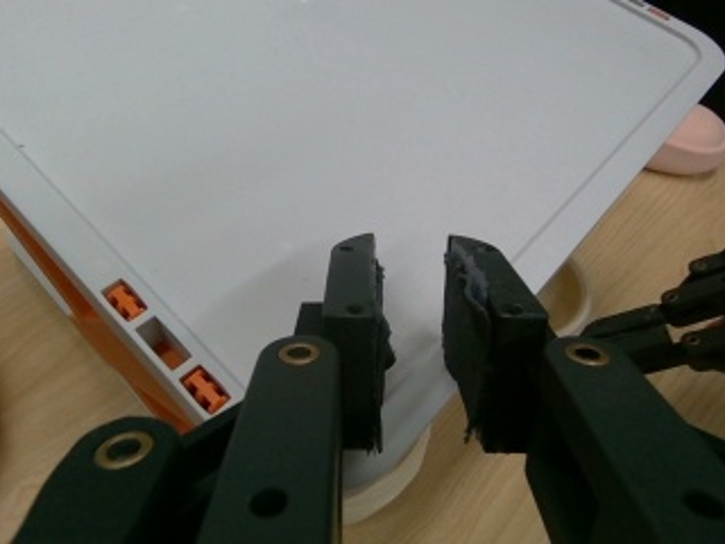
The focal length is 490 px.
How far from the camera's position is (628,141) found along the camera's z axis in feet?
0.502

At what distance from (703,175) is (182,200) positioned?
0.469m

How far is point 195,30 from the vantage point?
0.154 metres

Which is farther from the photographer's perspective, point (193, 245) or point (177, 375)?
point (193, 245)

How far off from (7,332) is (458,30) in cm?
27.4

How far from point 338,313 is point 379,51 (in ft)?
0.387

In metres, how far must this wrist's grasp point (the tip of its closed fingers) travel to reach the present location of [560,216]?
0.049

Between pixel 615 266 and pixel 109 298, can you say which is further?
pixel 615 266

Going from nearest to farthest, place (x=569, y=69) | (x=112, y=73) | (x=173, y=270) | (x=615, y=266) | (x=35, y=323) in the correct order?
(x=173, y=270)
(x=112, y=73)
(x=569, y=69)
(x=35, y=323)
(x=615, y=266)

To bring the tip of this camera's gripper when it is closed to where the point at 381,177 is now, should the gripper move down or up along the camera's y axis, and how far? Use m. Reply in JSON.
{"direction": "up", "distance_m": 0.027}

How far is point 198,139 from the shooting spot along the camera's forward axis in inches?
5.12

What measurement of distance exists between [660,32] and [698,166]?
0.268m

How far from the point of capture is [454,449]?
26.6 centimetres

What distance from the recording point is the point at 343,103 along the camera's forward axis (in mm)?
145

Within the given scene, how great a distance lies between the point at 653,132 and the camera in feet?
0.517

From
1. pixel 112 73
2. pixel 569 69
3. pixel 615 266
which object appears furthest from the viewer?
pixel 615 266

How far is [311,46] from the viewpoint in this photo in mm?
158

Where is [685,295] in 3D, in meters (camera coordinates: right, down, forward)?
(0.158, 0.012, 0.240)

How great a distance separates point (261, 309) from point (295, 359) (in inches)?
1.17

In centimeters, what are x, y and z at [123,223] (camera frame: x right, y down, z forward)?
(-5.5, -1.1, 11.3)

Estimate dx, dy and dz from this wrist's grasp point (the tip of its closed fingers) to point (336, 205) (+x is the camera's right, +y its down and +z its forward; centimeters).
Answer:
(-1.6, -1.9, 1.3)

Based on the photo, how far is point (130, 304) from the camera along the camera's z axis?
10.0 cm

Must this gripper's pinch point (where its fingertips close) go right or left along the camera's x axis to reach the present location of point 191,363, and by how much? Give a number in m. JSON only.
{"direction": "left", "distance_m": 0.040}

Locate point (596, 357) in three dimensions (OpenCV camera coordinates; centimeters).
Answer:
(3.3, 1.2, 7.0)

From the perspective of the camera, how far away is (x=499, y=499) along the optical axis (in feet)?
0.836

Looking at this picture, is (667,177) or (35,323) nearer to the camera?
(35,323)

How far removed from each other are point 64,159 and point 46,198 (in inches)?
0.55
